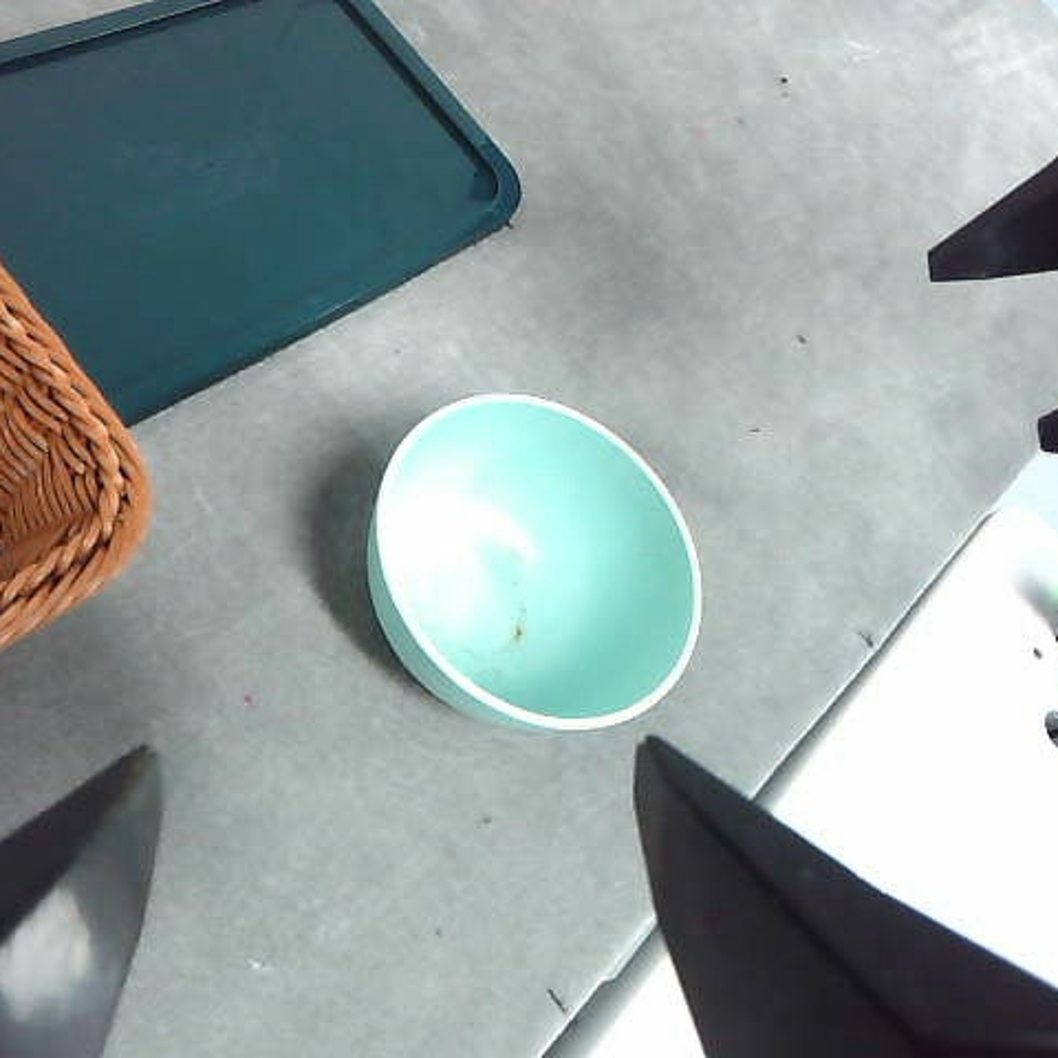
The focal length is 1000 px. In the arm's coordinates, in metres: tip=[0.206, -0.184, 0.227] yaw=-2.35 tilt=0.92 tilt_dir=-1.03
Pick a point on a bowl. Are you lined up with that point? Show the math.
Bowl: pixel (538, 563)
Spot straight below the gripper: (189, 969)
Gap right in the image ≈ 0.123 m
Gap up in the image ≈ 0.152 m
Image right, in the arm's axes = (cos(yaw), sin(yaw)) = (cos(-2.35), sin(-2.35)) = (-0.703, -0.711)
Image up, in the arm's axes = (-sin(yaw), cos(yaw)) = (0.711, -0.703)
Move = gap right · image right + gap up · image up = 0.123 · (-0.703, -0.711) + 0.152 · (0.711, -0.703) = (0.022, -0.194) m
New position = tip + move = (0.206, -0.184) + (0.022, -0.194) = (0.228, -0.378) m
Distance to move = √(0.022² + (-0.194)²) = 0.195 m
Lined up (within 0.02 m)? 0.195 ≥ 0.02, so no
